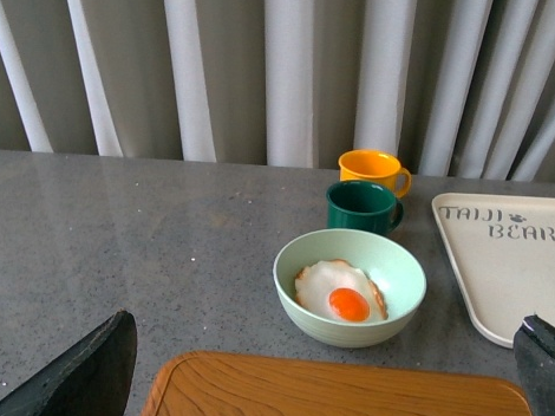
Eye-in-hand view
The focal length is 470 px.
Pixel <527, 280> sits 0.477 meters from the camera.
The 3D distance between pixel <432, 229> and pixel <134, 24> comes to 0.473 meters.
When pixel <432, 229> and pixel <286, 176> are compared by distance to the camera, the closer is pixel <432, 229>.
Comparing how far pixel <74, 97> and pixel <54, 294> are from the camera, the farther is pixel <74, 97>.
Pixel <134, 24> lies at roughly 0.642 meters from the camera.
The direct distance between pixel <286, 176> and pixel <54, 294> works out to 0.346 meters.
